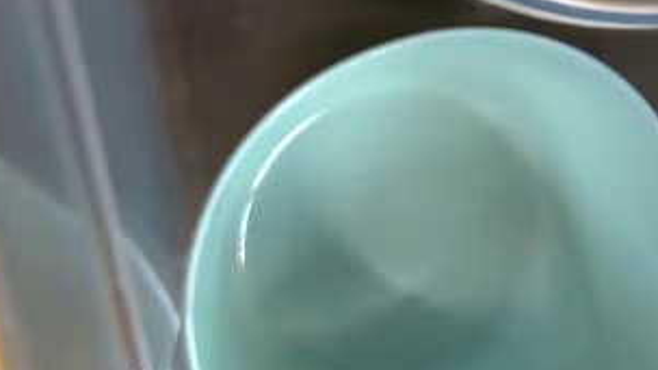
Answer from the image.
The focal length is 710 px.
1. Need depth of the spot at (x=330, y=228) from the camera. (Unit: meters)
Estimated at 0.211 meters.
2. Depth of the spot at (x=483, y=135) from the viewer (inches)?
Maybe 8.4 inches.
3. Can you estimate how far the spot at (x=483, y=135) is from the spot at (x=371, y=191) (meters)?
Just about 0.037 meters.
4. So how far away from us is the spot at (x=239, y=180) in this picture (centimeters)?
The depth is 19.6 centimeters.
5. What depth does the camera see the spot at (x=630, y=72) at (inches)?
That's 8.6 inches.
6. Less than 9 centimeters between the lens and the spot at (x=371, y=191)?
no
